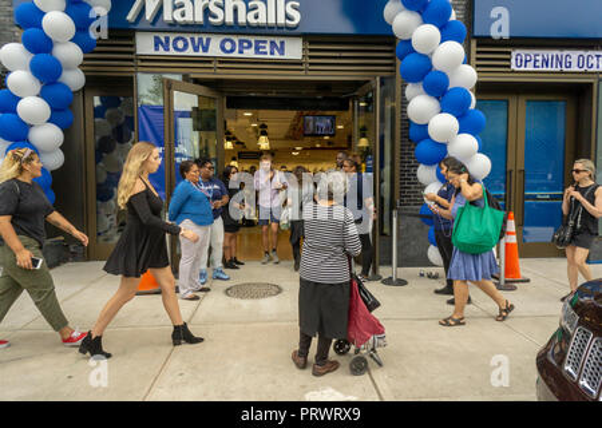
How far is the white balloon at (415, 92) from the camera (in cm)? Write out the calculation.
Edge pixels: (404, 92), (424, 92)
Real size ≈ 29.6 cm
Size in pixels = 424 - 404 = 20 px
Focal length ≈ 440 px
Distance from the camera = focal length × real size / size in pixels = 440 × 29.6 / 20 = 651.2 cm
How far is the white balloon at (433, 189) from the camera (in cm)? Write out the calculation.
Edge pixels: (424, 198), (442, 184)
Real size ≈ 32.5 cm
Size in pixels = √((442 - 424)² + (198 - 184)²) = 23 px
Distance from the camera = focal length × real size / size in pixels = 440 × 32.5 / 23 = 621.7 cm
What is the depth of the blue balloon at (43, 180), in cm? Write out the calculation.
Edge pixels: (50, 172), (40, 187)
Real size ≈ 26.8 cm
Size in pixels = √((50 - 40)² + (187 - 172)²) = 18 px
Distance from the camera = focal length × real size / size in pixels = 440 × 26.8 / 18 = 655.1 cm
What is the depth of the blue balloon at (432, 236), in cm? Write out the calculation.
Edge pixels: (430, 226), (433, 245)
Real size ≈ 27.8 cm
Size in pixels = √((433 - 430)² + (245 - 226)²) = 19 px
Distance from the camera = focal length × real size / size in pixels = 440 × 27.8 / 19 = 643.8 cm
